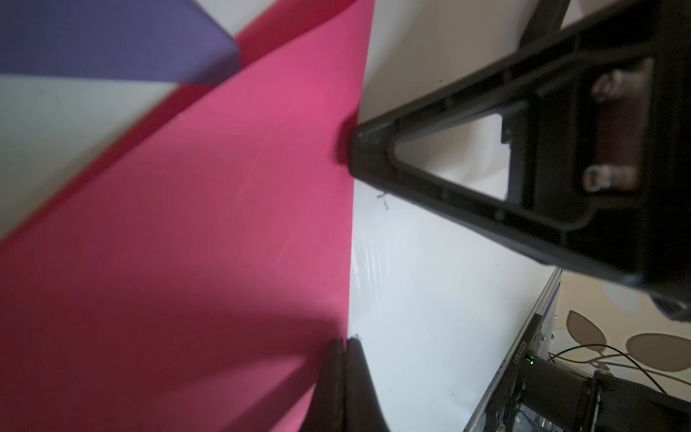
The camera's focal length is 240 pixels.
Operator: What would it take, sideways and vertically, for the arm to point at the pink paper at 174,287?
Robot: left by 1.7 inches, then up by 1.8 inches
Operator: At what distance from the camera does the pink paper at 174,287 appear?
Robot: 2.3 inches
Operator: The purple paper at 111,39: does the gripper go up or down in its camera picture to point straight at it?
Robot: up
Operator: Side offset from my fingertips to the purple paper at 111,39?
Robot: left by 1.7 inches
Operator: Checking: how far is the purple paper at 111,39 from my camera right now?
Robot: 1.8 inches
